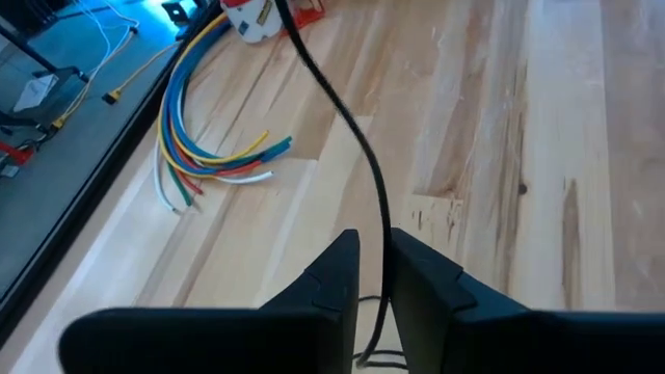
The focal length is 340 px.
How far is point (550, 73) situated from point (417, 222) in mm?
173

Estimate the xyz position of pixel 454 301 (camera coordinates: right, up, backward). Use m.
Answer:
(0.021, -0.020, -0.060)

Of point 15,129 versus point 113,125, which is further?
point 15,129

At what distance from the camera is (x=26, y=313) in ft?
1.140

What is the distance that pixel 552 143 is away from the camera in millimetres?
247

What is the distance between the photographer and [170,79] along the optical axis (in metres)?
0.461

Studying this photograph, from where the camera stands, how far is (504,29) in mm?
322

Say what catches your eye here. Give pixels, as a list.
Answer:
- cord (388, 246)

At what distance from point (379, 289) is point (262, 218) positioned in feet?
0.417

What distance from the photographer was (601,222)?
0.688 ft

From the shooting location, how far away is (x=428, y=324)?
0.066m

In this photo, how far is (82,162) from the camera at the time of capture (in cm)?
215.7

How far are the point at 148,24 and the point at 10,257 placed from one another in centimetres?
220.5

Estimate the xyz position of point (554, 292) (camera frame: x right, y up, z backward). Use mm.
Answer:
(131, -61, -199)

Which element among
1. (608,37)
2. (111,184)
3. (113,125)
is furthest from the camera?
(113,125)

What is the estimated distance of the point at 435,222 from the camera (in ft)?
0.812

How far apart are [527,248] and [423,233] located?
2.65 inches

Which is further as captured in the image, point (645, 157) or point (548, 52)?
point (548, 52)
